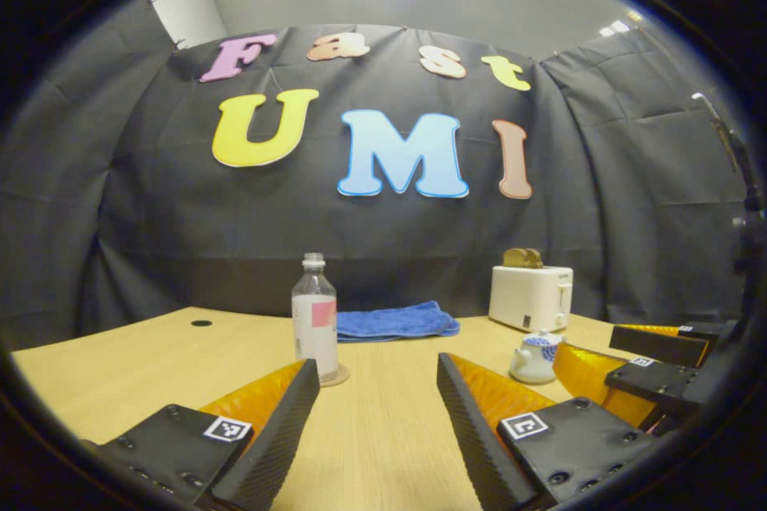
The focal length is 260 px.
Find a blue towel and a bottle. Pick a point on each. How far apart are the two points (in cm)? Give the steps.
Blue towel: pixel (412, 321), depth ≈ 61.5 cm
Bottle: pixel (314, 295), depth ≈ 34.2 cm
Gap across the image ≈ 22.5 cm
Depth gap = 61.5 − 34.2 = 27.3 cm
Total distance = √(gap across the image² + depth gap²) = √(22.5² + 27.3²) = 35.4 cm
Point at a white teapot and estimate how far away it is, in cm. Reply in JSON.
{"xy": [536, 352], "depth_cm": 28.6}
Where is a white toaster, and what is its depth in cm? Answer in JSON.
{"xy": [529, 288], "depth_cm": 53.1}
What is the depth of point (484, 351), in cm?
45.6
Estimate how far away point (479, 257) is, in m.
0.733
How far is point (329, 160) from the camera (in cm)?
71.5
